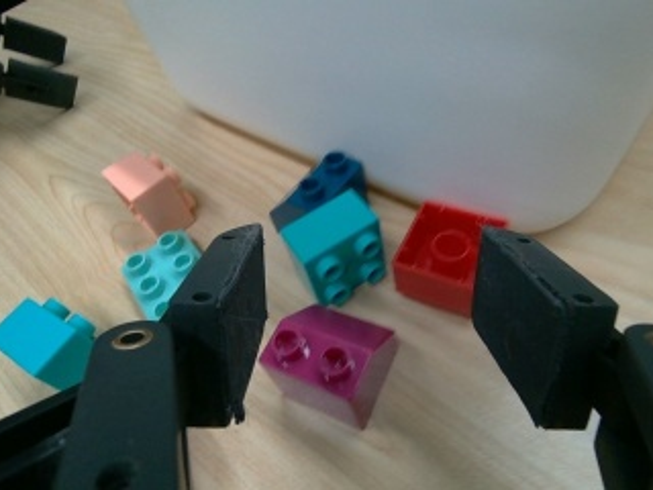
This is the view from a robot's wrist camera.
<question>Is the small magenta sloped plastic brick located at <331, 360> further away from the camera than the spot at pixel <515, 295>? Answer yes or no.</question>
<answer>yes</answer>
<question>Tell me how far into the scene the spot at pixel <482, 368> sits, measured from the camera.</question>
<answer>roughly 0.149 m</answer>
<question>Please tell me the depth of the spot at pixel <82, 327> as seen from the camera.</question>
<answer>roughly 0.158 m</answer>
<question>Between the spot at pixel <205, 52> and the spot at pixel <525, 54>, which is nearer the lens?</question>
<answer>the spot at pixel <525, 54></answer>
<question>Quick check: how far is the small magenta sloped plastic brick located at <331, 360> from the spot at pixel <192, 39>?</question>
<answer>roughly 0.160 m</answer>
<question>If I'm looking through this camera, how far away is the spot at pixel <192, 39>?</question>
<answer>roughly 0.202 m</answer>
